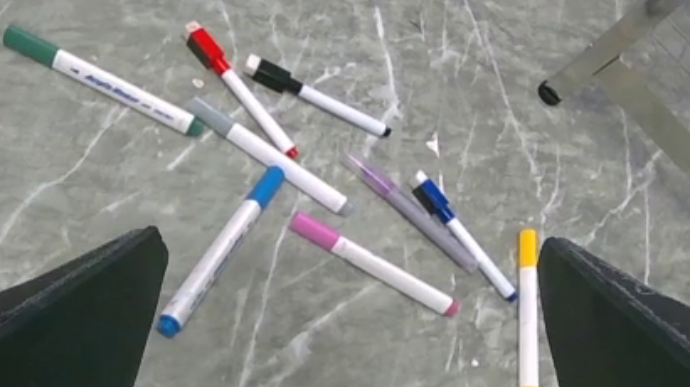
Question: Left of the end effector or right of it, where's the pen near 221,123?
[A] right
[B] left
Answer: [B]

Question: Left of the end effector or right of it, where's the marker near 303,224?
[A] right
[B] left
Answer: [B]

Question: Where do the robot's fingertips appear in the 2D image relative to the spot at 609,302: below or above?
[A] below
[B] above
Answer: [B]

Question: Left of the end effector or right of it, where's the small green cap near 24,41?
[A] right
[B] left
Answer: [B]

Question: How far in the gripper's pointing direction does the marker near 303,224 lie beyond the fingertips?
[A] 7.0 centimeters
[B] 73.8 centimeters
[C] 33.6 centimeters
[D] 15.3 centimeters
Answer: [D]

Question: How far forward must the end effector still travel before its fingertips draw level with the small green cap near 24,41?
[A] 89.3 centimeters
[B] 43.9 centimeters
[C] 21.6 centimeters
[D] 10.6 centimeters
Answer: [C]

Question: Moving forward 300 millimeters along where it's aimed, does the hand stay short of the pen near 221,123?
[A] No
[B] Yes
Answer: [A]

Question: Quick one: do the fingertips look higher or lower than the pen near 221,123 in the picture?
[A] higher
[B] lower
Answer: [B]

